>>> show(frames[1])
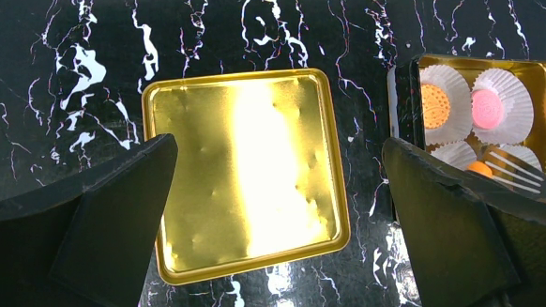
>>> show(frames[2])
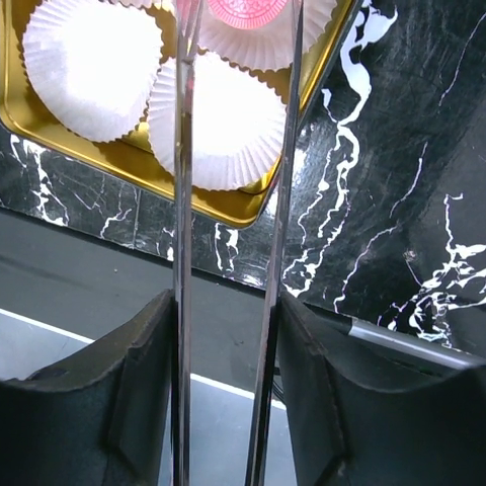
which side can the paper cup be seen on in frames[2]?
left
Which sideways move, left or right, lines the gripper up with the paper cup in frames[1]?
right
